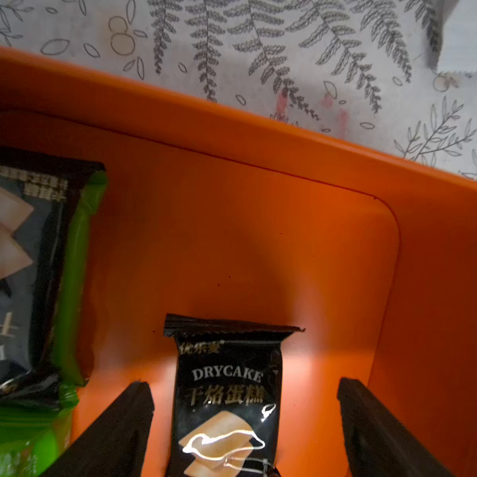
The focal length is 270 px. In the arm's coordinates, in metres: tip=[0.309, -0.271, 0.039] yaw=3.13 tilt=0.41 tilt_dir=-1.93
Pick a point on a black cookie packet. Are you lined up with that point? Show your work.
Black cookie packet: at (226, 412)
Going straight down, the gripper lands at: (237, 376)
Error right in the image ≈ -0.004 m
Error up in the image ≈ -0.014 m
Image right, in the arm's axes = (cos(yaw), sin(yaw)) = (cos(3.13), sin(3.13)) = (-1.000, 0.012)
Image up, in the arm's axes = (-sin(yaw), cos(yaw)) = (-0.012, -1.000)
Move = error right * image right + error up * image up = -0.004 * (-1.000, 0.012) + (-0.014) * (-0.012, -1.000) = (0.004, 0.014) m
Goal = tip + move = (0.309, -0.271) + (0.004, 0.014) = (0.313, -0.257) m
Length of the move = sqrt(0.004^2 + 0.014^2) = 0.015 m
Lined up (within 0.02 m)? 0.015 < 0.02, so yes
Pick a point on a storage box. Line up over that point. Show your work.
Storage box: at (452, 289)
Going straight down, the gripper lands at: (237, 376)
Error right in the image ≈ 0.073 m
Error up in the image ≈ 0.034 m
Image right, in the arm's axes = (cos(yaw), sin(yaw)) = (cos(3.13), sin(3.13)) = (-1.000, 0.012)
Image up, in the arm's axes = (-sin(yaw), cos(yaw)) = (-0.012, -1.000)
Move = error right * image right + error up * image up = 0.073 * (-1.000, 0.012) + 0.034 * (-0.012, -1.000) = (-0.073, -0.033) m
Goal = tip + move = (0.309, -0.271) + (-0.073, -0.033) = (0.236, -0.304) m
Length of the move = sqrt((-0.073)^2 + (-0.033)^2) = 0.080 m
Lined up to begin with (within 0.02 m)? 0.080 >= 0.02, so no
